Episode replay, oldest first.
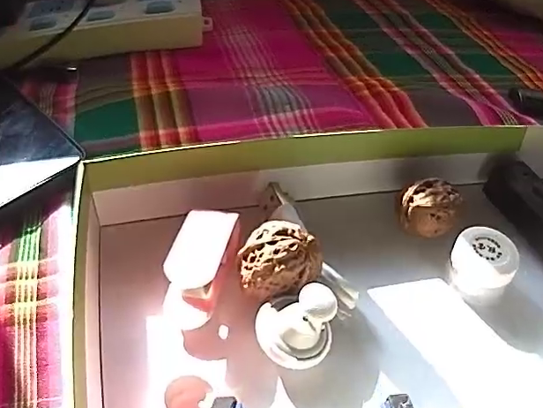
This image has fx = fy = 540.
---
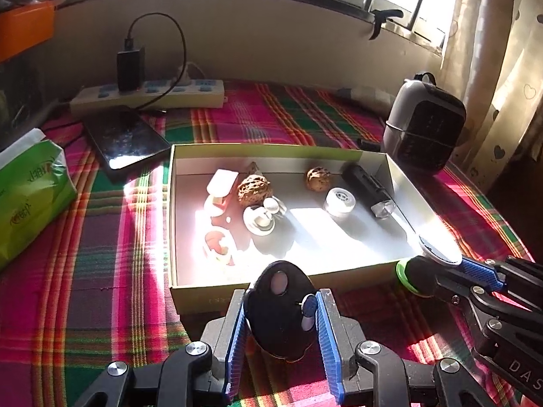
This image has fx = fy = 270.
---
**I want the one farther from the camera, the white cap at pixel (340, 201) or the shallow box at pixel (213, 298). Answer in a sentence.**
Between the white cap at pixel (340, 201) and the shallow box at pixel (213, 298), the greater distance from the camera belongs to the white cap.

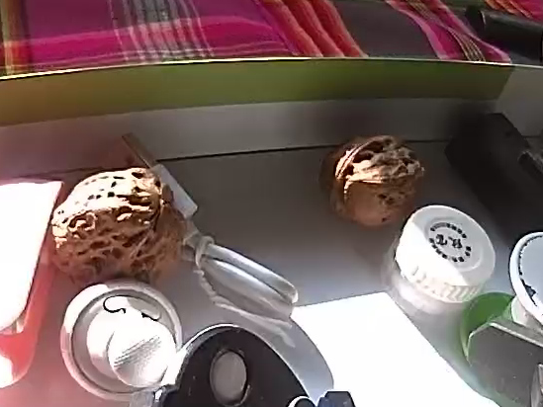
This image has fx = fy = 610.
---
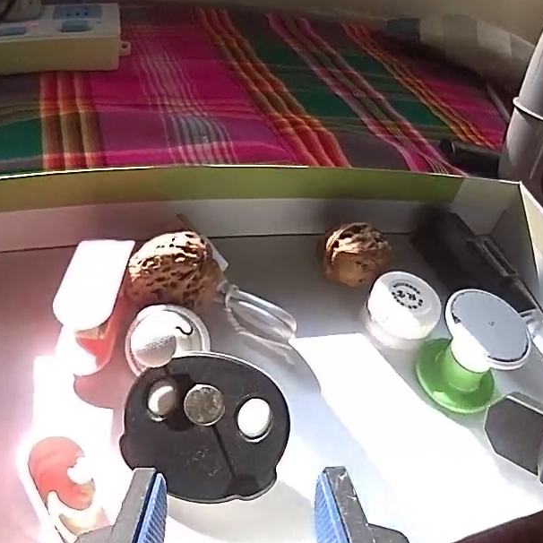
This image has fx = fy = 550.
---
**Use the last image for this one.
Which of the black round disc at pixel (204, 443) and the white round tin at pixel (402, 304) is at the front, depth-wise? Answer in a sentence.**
Weighing the black round disc at pixel (204, 443) against the white round tin at pixel (402, 304) for camera distance, the nearer is the black round disc.

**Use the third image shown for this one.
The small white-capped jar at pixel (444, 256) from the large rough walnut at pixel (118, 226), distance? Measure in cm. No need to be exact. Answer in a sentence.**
The Euclidean distance from the small white-capped jar at pixel (444, 256) to the large rough walnut at pixel (118, 226) measures 8 cm.

